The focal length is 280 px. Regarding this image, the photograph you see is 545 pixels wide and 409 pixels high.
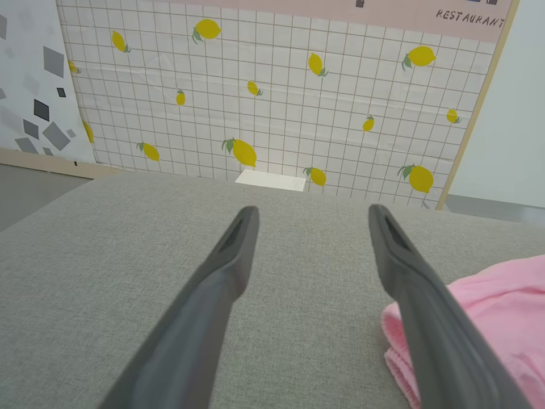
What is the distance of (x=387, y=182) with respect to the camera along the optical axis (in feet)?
2.878

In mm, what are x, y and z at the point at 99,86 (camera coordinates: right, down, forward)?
(-562, -386, 930)

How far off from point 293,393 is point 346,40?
790 millimetres

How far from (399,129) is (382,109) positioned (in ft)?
0.262

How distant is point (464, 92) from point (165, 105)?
90.5 cm

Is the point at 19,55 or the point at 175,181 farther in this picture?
the point at 19,55

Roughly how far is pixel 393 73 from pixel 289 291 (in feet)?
2.342

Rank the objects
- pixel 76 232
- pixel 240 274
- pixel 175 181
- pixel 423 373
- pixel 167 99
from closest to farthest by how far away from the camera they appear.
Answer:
pixel 423 373 → pixel 240 274 → pixel 76 232 → pixel 175 181 → pixel 167 99

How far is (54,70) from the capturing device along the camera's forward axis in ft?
3.057

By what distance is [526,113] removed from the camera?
798 millimetres

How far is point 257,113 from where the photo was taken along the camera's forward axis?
2.821ft

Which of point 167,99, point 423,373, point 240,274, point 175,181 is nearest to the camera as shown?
point 423,373

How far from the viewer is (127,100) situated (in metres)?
0.936

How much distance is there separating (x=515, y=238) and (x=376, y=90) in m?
0.555

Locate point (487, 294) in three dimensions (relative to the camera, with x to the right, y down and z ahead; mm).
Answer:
(194, 82, 228)

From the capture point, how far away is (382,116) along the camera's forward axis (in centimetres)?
77.9

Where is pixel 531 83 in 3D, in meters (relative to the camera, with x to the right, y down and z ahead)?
(0.818, -0.383, 0.754)

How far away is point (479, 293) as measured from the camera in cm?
22.8

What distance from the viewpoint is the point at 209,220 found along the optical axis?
1.134ft

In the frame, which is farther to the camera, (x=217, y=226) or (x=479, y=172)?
(x=479, y=172)

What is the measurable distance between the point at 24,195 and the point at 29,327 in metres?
1.106

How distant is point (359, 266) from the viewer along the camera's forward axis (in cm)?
27.7
